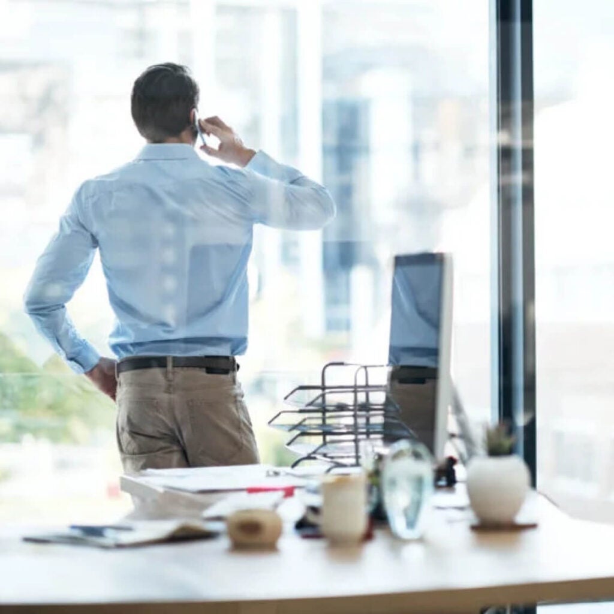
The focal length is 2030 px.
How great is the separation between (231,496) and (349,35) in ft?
10.4

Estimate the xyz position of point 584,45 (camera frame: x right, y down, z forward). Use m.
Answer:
(0.91, -0.86, 6.67)

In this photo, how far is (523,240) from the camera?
6.59m

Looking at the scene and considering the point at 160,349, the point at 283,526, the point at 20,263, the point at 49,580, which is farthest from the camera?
the point at 20,263

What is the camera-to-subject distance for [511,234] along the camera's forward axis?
6634mm

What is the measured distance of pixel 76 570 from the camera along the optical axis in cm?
279

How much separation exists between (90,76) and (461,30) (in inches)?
48.7

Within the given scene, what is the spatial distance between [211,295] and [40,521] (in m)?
1.34

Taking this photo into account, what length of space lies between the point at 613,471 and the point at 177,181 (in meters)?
2.04

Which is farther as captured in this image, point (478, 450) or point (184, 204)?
point (184, 204)

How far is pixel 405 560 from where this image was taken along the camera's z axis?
2.92 metres

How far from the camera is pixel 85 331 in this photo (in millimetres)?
6363

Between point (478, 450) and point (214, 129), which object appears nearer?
point (478, 450)

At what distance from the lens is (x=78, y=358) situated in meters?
5.66

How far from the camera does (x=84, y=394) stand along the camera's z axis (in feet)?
21.1

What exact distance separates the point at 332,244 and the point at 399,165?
1.15 ft

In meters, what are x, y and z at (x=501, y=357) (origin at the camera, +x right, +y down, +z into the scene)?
(0.64, 0.16, 6.66)

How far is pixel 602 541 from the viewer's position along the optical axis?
3.15 metres

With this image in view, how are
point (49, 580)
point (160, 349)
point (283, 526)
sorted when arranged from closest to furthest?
point (49, 580) → point (283, 526) → point (160, 349)

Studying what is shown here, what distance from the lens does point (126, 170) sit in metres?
5.47

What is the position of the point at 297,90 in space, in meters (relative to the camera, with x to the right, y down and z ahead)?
(-0.03, -0.70, 6.58)

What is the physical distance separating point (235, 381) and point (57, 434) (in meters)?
1.31

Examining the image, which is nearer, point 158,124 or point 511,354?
point 158,124
